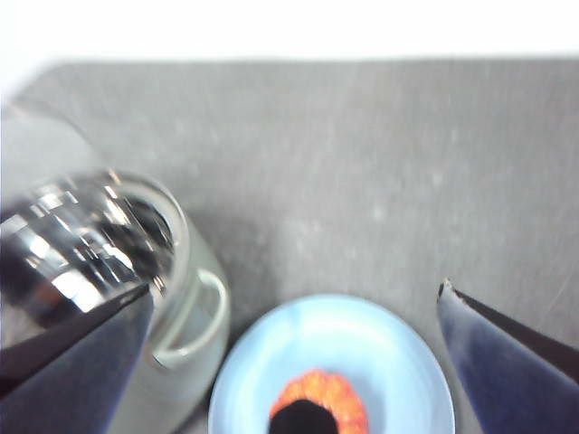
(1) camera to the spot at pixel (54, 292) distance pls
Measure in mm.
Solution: About 414 mm.
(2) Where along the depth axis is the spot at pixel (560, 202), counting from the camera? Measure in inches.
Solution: About 18 in.
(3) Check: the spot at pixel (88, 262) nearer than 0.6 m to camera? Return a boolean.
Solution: True
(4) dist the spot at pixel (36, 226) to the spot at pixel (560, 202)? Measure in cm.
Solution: About 55 cm.
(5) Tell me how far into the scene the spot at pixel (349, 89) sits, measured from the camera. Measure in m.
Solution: About 0.66 m.
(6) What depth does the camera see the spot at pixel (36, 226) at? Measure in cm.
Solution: About 39 cm.
